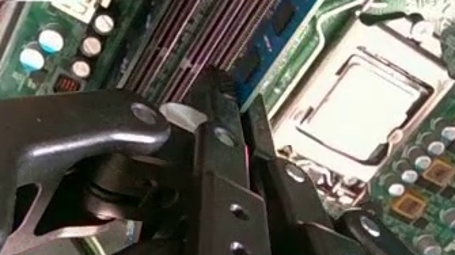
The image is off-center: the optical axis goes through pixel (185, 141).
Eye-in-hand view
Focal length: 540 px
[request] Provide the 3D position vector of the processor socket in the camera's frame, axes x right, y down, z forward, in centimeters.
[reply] (6.8, -2.0, 18.8)
